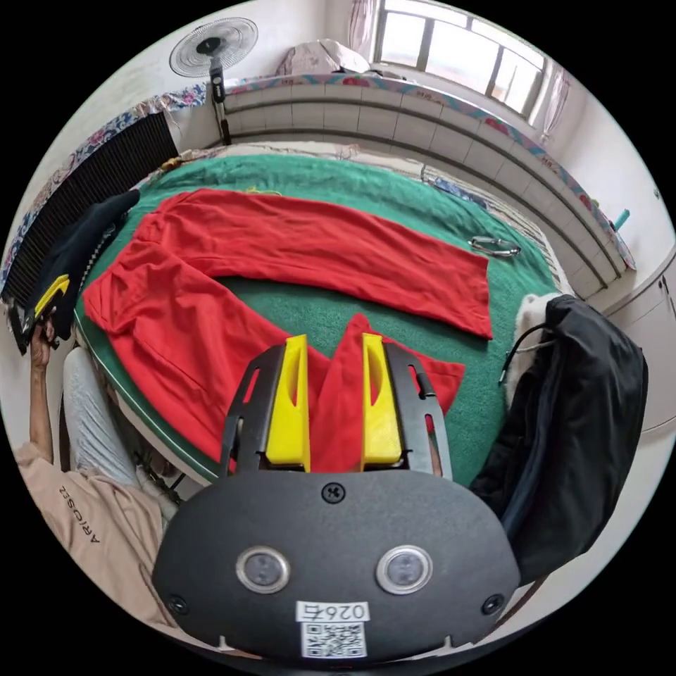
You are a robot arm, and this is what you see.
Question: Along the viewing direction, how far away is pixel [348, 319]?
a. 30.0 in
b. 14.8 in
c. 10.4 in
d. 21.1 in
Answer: c

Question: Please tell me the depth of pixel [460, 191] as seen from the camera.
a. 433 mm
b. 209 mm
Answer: a

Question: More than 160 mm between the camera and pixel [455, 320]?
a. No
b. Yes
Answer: b

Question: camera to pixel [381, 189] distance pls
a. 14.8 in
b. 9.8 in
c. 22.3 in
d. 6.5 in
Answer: a

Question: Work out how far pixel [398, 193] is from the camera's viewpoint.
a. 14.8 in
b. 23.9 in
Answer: a

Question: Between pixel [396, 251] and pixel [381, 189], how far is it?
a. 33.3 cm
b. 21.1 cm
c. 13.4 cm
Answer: b

